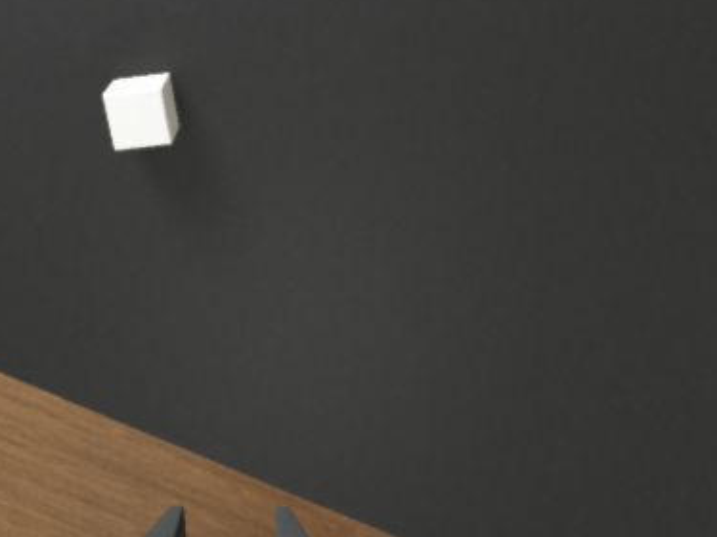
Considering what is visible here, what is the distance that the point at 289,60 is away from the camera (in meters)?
0.43

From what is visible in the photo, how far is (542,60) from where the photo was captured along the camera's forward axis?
0.44 m

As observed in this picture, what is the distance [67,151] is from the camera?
0.45 metres

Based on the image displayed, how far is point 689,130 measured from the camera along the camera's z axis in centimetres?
46.3

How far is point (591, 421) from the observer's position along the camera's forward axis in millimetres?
545
